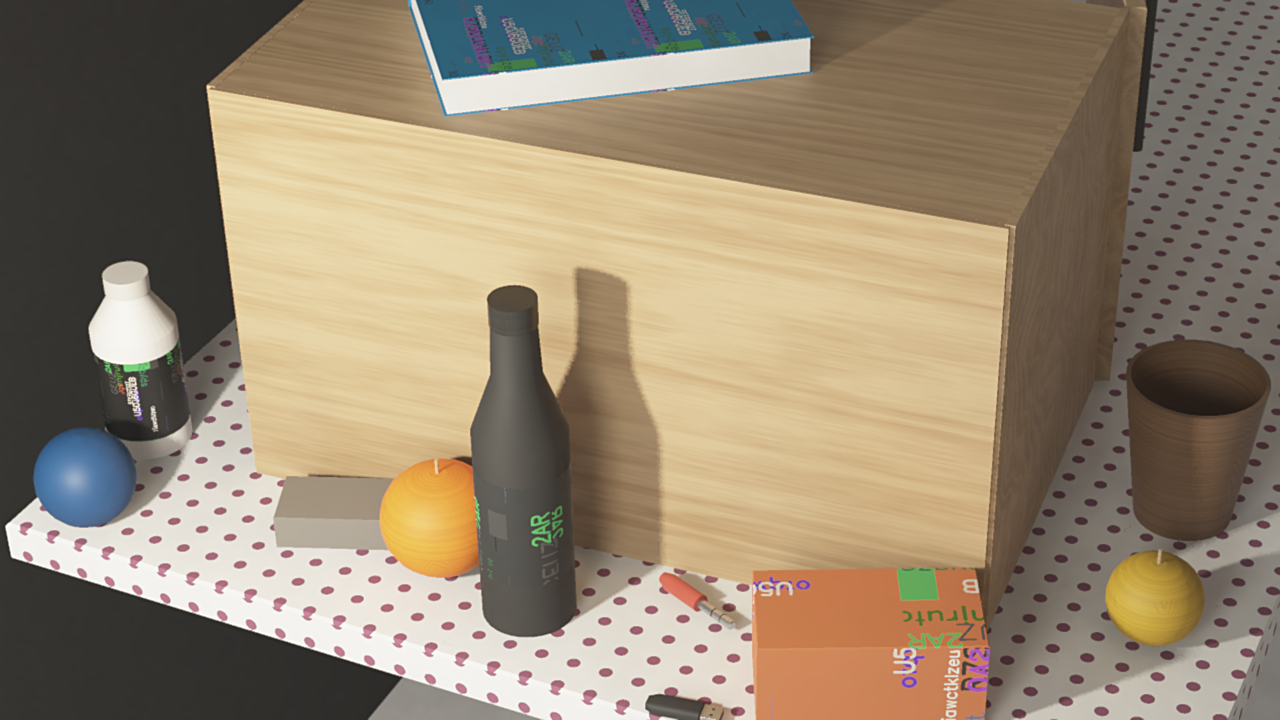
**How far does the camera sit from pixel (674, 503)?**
Approx. 160 cm

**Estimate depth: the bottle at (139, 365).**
Approx. 170 cm

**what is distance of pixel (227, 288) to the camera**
Approx. 227 cm

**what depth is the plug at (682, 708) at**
Approx. 151 cm

